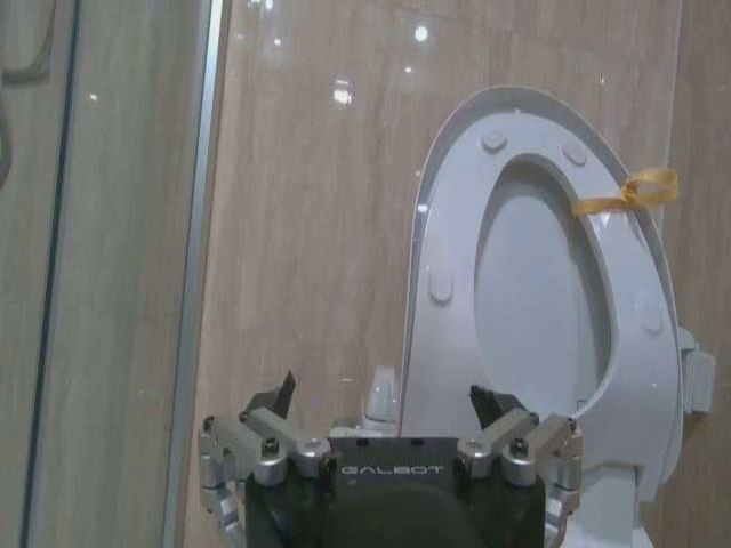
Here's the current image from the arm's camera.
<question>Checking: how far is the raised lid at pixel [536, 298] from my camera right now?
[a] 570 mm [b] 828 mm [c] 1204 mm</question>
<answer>a</answer>
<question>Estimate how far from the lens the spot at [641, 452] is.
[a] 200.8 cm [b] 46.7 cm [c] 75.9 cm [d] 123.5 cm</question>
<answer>b</answer>
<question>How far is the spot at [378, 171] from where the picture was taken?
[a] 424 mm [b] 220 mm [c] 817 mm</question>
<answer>c</answer>
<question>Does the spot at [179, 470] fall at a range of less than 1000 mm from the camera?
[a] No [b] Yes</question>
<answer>b</answer>
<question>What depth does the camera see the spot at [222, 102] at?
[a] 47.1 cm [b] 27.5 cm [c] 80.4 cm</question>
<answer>c</answer>
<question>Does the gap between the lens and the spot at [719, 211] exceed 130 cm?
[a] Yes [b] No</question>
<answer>b</answer>
